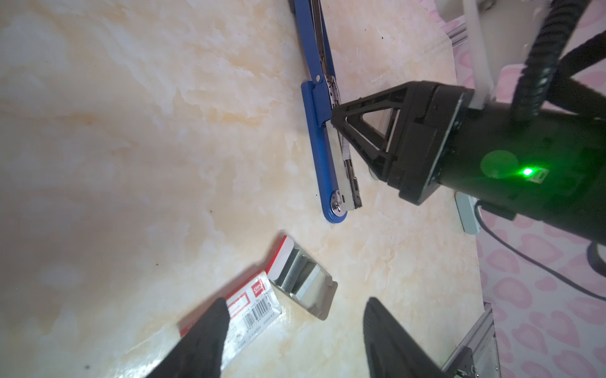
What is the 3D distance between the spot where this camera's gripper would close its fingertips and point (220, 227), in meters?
0.10

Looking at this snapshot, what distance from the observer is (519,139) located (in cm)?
11.2

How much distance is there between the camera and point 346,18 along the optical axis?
1.004ft

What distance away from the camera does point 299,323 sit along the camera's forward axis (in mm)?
206

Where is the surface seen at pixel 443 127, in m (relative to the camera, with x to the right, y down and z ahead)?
(0.082, -0.031, 0.117)

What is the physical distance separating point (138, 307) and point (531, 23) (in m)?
0.28

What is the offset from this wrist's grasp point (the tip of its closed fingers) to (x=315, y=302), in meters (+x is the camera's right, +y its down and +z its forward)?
(0.020, 0.054, 0.115)

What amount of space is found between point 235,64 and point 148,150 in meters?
0.10

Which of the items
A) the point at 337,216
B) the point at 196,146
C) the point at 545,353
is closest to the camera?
the point at 196,146

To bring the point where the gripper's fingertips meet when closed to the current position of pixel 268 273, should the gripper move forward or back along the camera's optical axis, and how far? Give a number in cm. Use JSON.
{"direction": "forward", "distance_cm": 8.6}

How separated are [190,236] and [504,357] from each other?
2.782ft

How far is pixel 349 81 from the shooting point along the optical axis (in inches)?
11.54

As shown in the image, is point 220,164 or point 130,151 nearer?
point 130,151

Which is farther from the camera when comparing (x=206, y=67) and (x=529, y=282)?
(x=529, y=282)

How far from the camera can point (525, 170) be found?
11.1 cm

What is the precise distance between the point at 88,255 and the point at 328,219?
0.645ft

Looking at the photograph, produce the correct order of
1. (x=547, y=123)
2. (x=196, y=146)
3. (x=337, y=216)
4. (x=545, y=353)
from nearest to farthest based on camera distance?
(x=547, y=123)
(x=196, y=146)
(x=337, y=216)
(x=545, y=353)

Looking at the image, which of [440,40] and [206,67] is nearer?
[206,67]

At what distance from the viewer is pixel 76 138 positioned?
125 millimetres

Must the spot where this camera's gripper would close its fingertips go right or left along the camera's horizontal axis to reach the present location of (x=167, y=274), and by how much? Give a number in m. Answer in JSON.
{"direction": "left", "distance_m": 0.087}

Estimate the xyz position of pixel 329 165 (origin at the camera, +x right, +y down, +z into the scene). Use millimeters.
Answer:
(38, -24, 236)

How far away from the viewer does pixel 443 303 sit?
40.6 cm

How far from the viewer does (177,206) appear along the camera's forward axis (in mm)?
153

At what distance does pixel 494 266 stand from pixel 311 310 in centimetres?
65.6

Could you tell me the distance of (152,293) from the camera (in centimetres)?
14.0

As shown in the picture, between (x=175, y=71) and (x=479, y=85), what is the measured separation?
0.21 metres

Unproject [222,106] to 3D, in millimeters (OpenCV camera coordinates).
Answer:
(-62, -65, 181)
